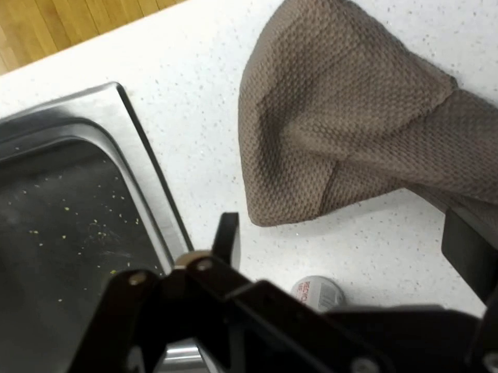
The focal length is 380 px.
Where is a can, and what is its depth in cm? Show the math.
Position in the image: (316, 291)
Edge pixels: (297, 281), (341, 305)
Size in the image = sqrt((341 - 297)^2 + (305 - 281)^2) = 50 px
Actual size: about 5.1 cm
Depth = focal length * actual size / size in the image = 380 * 5.1 / 50 = 38.8 cm
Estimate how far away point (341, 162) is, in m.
0.337
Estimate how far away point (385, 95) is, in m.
0.300
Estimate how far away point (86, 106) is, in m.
0.386
